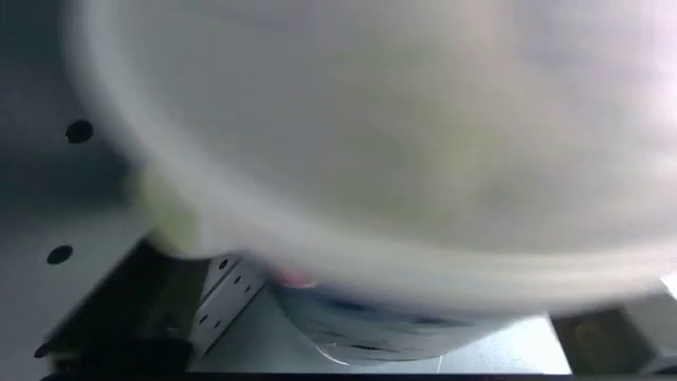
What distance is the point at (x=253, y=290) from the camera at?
20.6 centimeters, roughly.
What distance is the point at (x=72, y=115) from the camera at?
7.9 centimeters, roughly.
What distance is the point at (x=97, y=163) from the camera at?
9.0 centimeters, roughly.
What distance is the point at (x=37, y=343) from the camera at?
10.3 centimeters, roughly.
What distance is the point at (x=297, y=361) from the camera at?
19.8 centimeters, roughly.
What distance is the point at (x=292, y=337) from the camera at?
20.3 centimeters, roughly.
